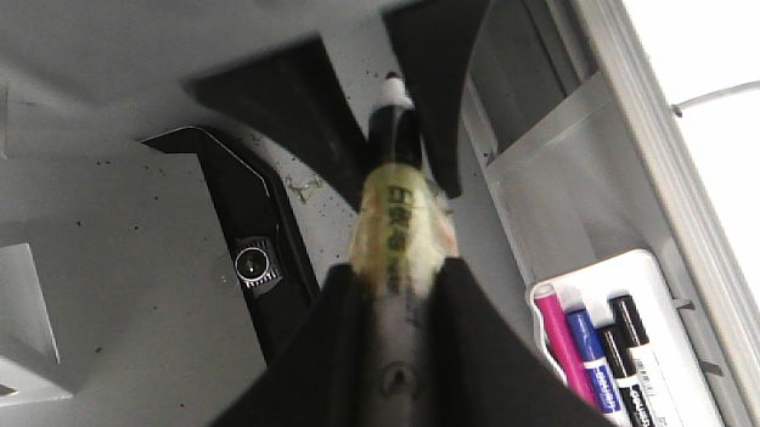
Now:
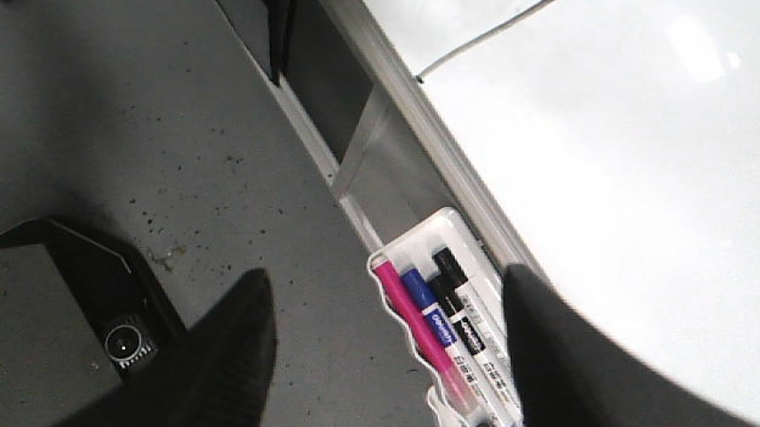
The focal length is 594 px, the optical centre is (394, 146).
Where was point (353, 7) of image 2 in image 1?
out of view
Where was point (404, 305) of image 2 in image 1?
[564, 351]
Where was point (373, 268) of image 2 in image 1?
[536, 298]
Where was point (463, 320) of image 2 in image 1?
[633, 388]
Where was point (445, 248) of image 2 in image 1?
[627, 295]
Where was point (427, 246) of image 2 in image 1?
[605, 287]
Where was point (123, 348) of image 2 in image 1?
[251, 270]
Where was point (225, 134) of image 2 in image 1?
[379, 76]
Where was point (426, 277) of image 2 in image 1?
[595, 323]
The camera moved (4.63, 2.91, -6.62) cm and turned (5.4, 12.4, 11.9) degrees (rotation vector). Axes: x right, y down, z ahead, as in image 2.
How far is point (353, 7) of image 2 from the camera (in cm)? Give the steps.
In image 1: out of view, so can't triangulate
Estimated depth ≈ 35.3 cm
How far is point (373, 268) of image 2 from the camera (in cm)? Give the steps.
In image 1: (536, 298)
Lens distortion: small
Corrected for the turn = (536, 298) rotated by (-5.4, -12.4, -11.9) degrees = (441, 333)
Disparity in x = 441 − 373 = 68 px
Pixels from centre = 441 − 394 = 47 px
Depth = (focal length × move right − pixels from centre × move ahead) / disparity = (594 × 4.63 − 47 × (-6.62)) / 68 = (2750.22 − (-311.14)) / 68 = 3061.36 / 68 = 45.0 cm
